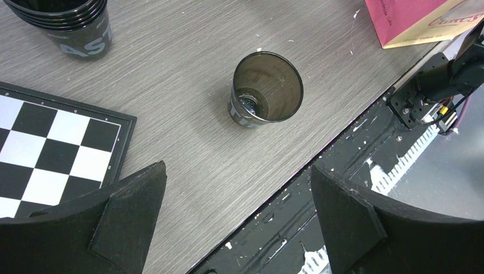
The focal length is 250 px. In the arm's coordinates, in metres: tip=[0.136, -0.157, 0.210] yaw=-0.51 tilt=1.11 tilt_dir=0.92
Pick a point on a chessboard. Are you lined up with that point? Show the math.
Chessboard: at (66, 137)
Spot straight below the gripper: (199, 181)
Offset right in the picture ≈ -0.159 m
Offset up in the picture ≈ 0.049 m
Picture right, in the arm's axes = (cos(yaw), sin(yaw)) = (cos(-0.51), sin(-0.51)) = (0.873, -0.488)
Picture up, in the arm's axes = (-sin(yaw), cos(yaw)) = (0.488, 0.873)
Move = offset right × picture right + offset up × picture up = -0.159 × (0.873, -0.488) + 0.049 × (0.488, 0.873) = (-0.115, 0.120) m
Goal = tip + move = (0.136, -0.157) + (-0.115, 0.120) = (0.021, -0.037) m
Distance to move = √((-0.115)² + 0.120²) = 0.166 m
Lined up (within 0.02 m)? 0.166 ≥ 0.02, so no
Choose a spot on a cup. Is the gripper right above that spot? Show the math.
Cup: at (266, 93)
Spot straight below the gripper: (199, 181)
Offset right in the picture ≈ 0.087 m
Offset up in the picture ≈ 0.125 m
Picture right, in the arm's axes = (cos(yaw), sin(yaw)) = (cos(-0.51), sin(-0.51)) = (0.873, -0.488)
Picture up, in the arm's axes = (-sin(yaw), cos(yaw)) = (0.488, 0.873)
Move = offset right × picture right + offset up × picture up = 0.087 × (0.873, -0.488) + 0.125 × (0.488, 0.873) = (0.137, 0.067) m
Goal = tip + move = (0.136, -0.157) + (0.137, 0.067) = (0.273, -0.090) m
Distance to move = √(0.137² + 0.067²) = 0.153 m
Lined up (within 0.02 m)? 0.153 ≥ 0.02, so no
